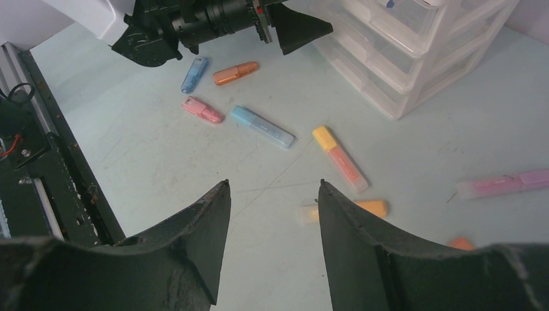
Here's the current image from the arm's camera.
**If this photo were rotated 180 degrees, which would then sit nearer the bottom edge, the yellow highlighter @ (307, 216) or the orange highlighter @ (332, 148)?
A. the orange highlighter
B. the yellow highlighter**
A

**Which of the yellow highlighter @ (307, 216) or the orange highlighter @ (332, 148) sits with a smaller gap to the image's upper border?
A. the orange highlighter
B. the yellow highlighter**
A

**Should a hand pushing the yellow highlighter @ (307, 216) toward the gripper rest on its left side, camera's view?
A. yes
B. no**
B

